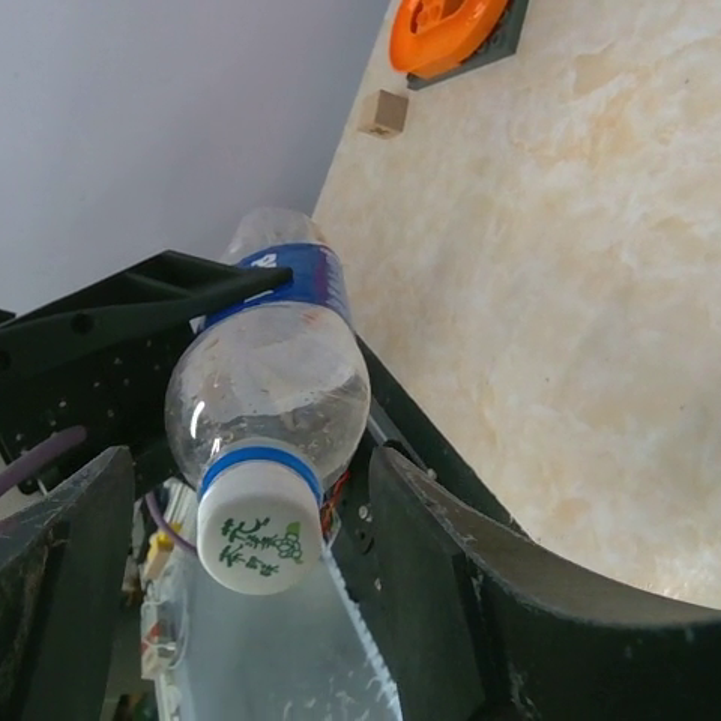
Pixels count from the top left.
Q: in the photo, does the bottle have to go down or up to get to the white cap seen at (x=259, y=544)?
A: down
Q: Okay, so there's the blue label. Is the white cap seen at (x=259, y=544) farther from the camera than that, or closer?
A: closer
Q: If someone slid the blue label over to the bottle, would it travel up or down in the frame?
A: down
Q: Assess: is the white cap seen at (x=259, y=544) too wide for a finger spread of 4 centimeters?
A: no
